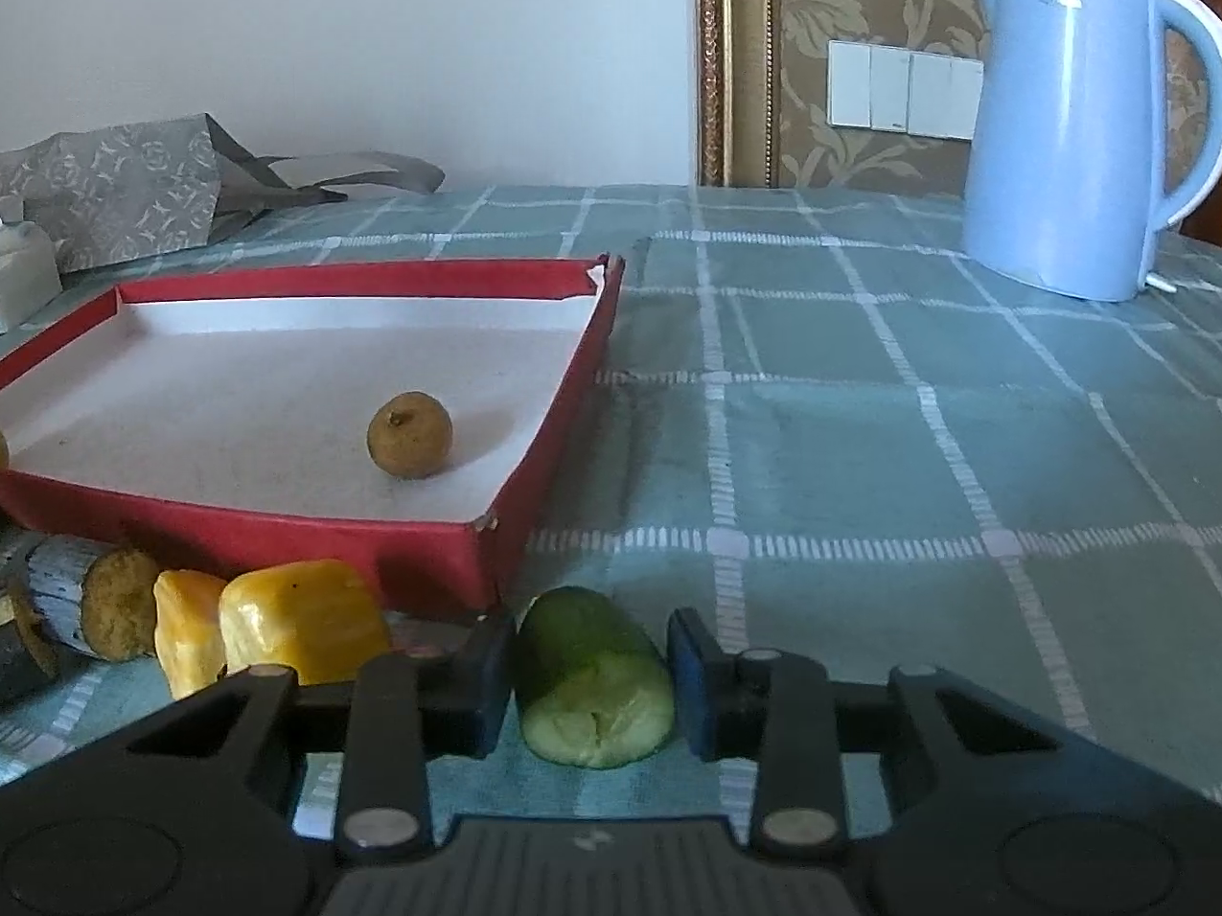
[INFO] nearest to cam (the small yellow-brown fruit at [406, 435]|the blue kettle): the small yellow-brown fruit
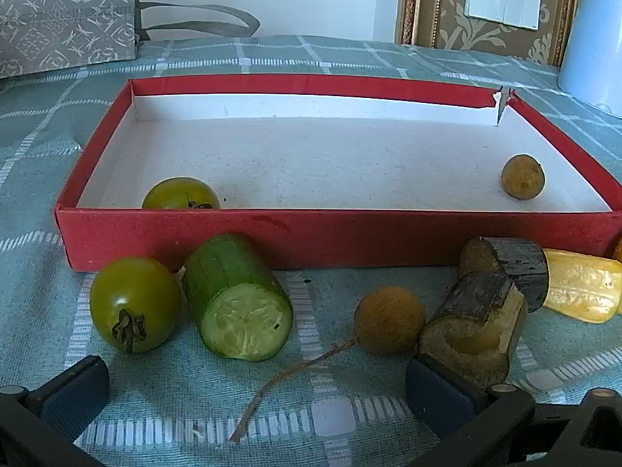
[INFO] nearest to cam (the shallow red box at [332, 169]|the green tomato at [134, 300]): the green tomato
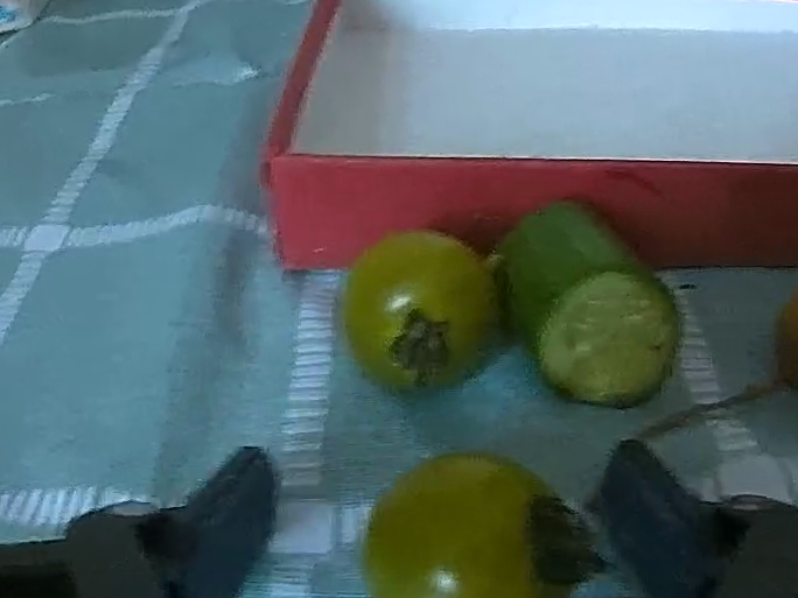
[INFO] nearest to cam (the shallow red box at [737, 110]|the round green tomato at [420, 304]): the round green tomato
